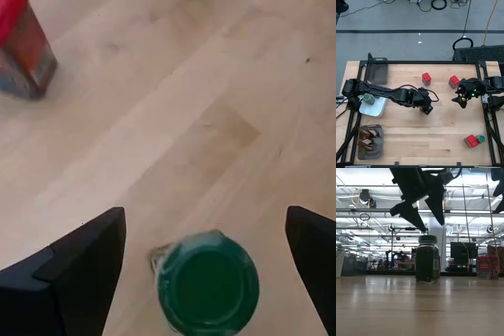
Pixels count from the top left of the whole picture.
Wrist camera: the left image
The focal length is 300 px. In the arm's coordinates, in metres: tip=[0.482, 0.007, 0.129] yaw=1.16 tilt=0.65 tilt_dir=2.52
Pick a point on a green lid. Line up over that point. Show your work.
Green lid: at (209, 282)
Where the gripper would land: (163, 242)
Offset right in the picture ≈ 0.007 m
Offset up in the picture ≈ -0.022 m
Picture right, in the arm's axes = (cos(yaw), sin(yaw)) = (cos(1.16), sin(1.16)) = (0.399, 0.917)
Picture up, in the arm's axes = (-sin(yaw), cos(yaw)) = (-0.917, 0.399)
Move = offset right × picture right + offset up × picture up = 0.007 × (0.399, 0.917) + (-0.022) × (-0.917, 0.399) = (0.023, -0.002) m
Target = tip + move = (0.482, 0.007) + (0.023, -0.002) = (0.505, 0.005) m
Length of the move = √(0.023² + (-0.002)²) = 0.023 m
Lined up already (within 0.02 m)? 0.023 ≥ 0.02, so no
